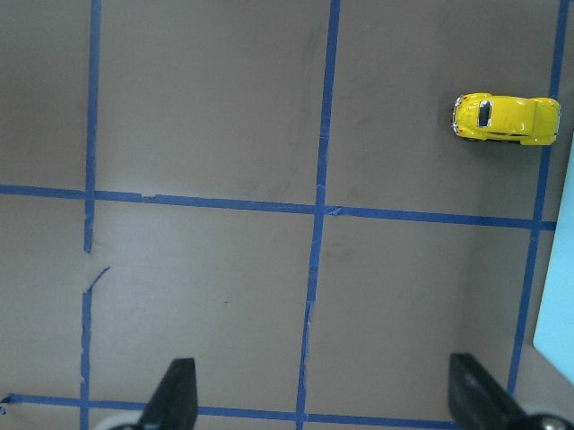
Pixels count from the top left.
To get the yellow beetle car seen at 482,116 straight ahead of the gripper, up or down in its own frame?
up
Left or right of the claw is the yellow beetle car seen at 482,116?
right
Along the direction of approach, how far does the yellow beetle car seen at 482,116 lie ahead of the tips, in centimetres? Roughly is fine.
26 cm
